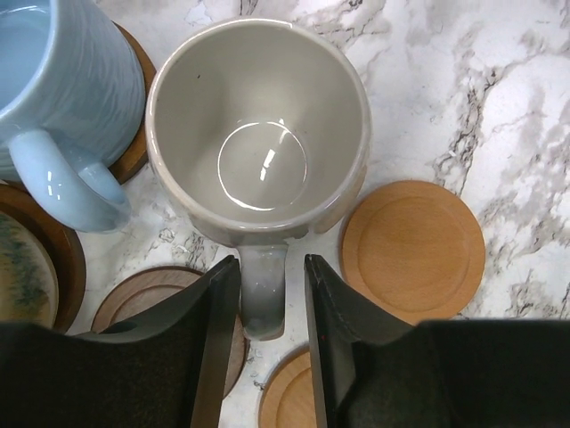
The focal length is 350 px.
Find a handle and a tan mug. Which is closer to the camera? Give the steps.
Handle: at (64, 177), depth: about 12.7 cm
Tan mug: at (258, 109), depth: about 16.8 cm
Compare the depths: 12.7 < 16.8
Answer: handle
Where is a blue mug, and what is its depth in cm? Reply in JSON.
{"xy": [72, 84], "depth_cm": 13.2}
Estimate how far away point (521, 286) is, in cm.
22.1
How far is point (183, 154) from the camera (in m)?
0.135
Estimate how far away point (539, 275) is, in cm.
22.2
